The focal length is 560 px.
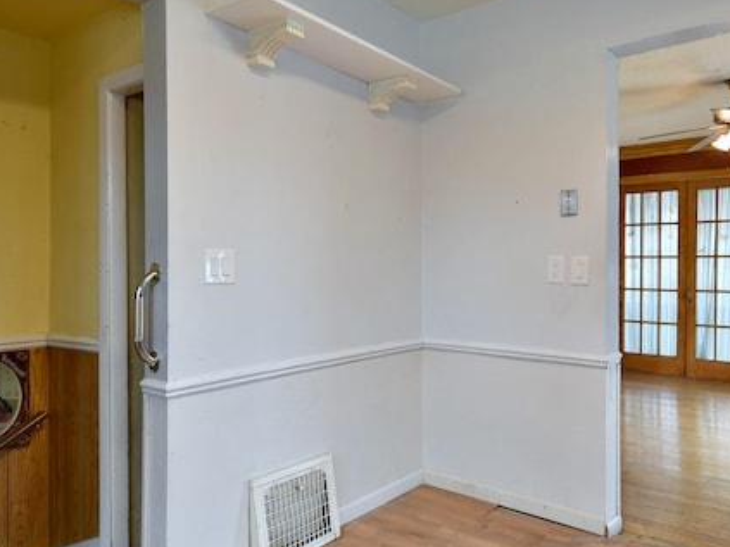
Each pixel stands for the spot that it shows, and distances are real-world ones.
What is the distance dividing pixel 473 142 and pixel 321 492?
5.91 feet

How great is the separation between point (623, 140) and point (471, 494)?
4.25 m

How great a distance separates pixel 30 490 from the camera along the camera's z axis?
117 inches

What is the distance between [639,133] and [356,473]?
445 centimetres

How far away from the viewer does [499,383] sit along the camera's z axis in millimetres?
2698

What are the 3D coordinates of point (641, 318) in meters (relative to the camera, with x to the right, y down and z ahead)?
(3.13, 0.51, 5.97)

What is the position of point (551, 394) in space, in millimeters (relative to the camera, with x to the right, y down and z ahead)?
(870, 563, 2504)

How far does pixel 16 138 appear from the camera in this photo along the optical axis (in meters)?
2.99

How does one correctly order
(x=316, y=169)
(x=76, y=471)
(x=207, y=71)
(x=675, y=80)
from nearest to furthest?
1. (x=207, y=71)
2. (x=316, y=169)
3. (x=76, y=471)
4. (x=675, y=80)

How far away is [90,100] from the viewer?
9.22 ft

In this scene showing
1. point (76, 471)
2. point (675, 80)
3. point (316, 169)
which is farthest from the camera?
point (675, 80)

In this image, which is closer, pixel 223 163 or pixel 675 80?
pixel 223 163

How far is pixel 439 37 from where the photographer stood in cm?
292

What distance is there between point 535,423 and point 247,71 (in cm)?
198

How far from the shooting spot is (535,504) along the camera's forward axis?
100 inches

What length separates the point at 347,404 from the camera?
103 inches

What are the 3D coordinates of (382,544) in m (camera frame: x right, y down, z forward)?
(0.08, 1.15, 2.37)

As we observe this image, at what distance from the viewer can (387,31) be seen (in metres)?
2.80

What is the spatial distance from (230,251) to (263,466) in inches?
34.0

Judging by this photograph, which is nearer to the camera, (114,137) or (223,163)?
(223,163)

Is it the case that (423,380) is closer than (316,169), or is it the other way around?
(316,169)

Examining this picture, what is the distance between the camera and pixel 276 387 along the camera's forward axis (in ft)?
7.62

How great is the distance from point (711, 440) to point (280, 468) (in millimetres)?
3004
